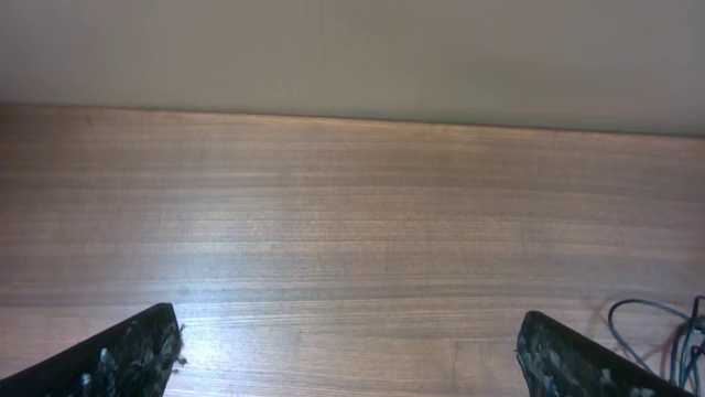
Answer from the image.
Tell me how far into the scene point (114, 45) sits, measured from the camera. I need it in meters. About 0.407 meters
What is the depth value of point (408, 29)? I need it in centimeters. About 37.2 centimeters
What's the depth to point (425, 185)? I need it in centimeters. About 45.8 centimeters
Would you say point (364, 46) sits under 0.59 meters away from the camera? Yep
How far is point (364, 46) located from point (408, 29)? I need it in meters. About 0.052 meters
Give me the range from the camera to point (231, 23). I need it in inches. About 14.7 inches
